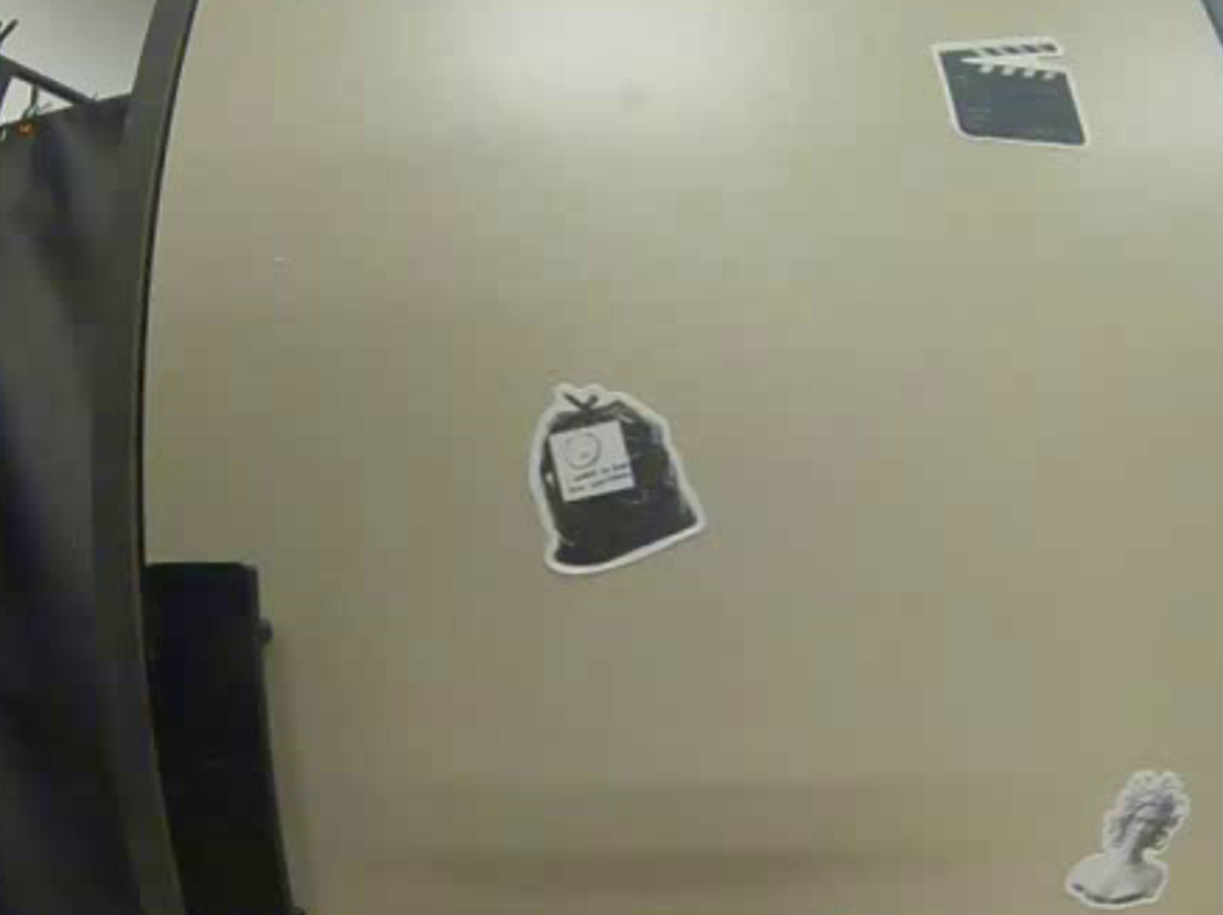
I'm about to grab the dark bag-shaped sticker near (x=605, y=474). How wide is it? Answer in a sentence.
A gripper closing on the dark bag-shaped sticker near (x=605, y=474) needs an opening of about 3.7 centimeters.
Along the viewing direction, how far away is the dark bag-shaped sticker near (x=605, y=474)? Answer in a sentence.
Seen from the camera, the dark bag-shaped sticker near (x=605, y=474) lies at a depth of 22.4 centimeters.
